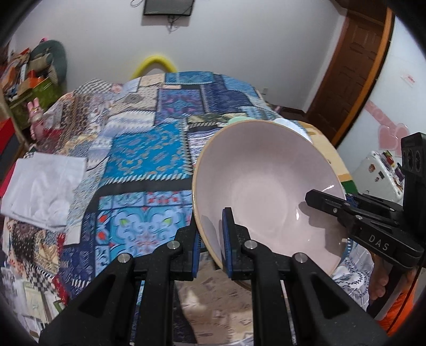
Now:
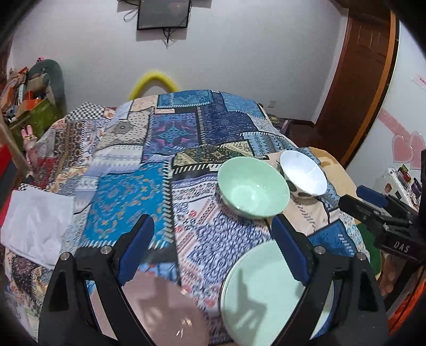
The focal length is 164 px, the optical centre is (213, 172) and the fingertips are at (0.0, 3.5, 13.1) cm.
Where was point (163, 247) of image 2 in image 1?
[184, 178]
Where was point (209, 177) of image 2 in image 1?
[219, 130]
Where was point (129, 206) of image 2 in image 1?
[153, 149]
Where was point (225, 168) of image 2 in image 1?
[233, 122]
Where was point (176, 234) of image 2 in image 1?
[194, 169]
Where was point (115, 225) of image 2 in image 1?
[141, 163]
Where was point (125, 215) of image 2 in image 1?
[149, 155]
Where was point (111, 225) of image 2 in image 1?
[136, 163]
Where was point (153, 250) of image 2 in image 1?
[176, 180]
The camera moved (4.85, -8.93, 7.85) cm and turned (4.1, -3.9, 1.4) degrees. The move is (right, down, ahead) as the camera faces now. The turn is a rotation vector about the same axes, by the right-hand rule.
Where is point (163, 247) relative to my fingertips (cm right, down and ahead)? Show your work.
Match in image 1: (184, 178)
Lens distortion: too large to triangulate
Depth ~ 24.3 cm
Right of the camera ~ -8.3 cm
Down from the camera ~ 12.5 cm
Offset = (right, down, depth) - fingertips = (-8.3, 12.5, 24.3) - (0.0, 3.5, 13.1) = (-8.3, 9.0, 11.2) cm
Between the fingers? no
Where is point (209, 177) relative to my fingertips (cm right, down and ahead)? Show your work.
Match in image 1: (219, 130)
Lens distortion: small
Corrected for the turn = (219, 130) rotated by (-4.1, 3.9, -1.4) degrees = (229, 142)
Disparity in y = 142 - 177 = -35 px
Pixels from centre = 142 - 172 = -30 px
Depth = (focal length * move down - pixels from centre * move ahead) / disparity = (164 * (-8.93) - (-30) * 7.85) / (-35) = (-1464.52 - (-235.5)) / (-35) = -1229.02 / (-35) = 35.1 cm
Right of the camera ~ -0.7 cm
Down from the camera ~ 1.2 cm
Offset = (right, down, depth) - fingertips = (-0.7, 1.2, 35.1) - (0.0, 3.5, 13.1) = (-0.7, -2.3, 22.0) cm
Between the fingers? no
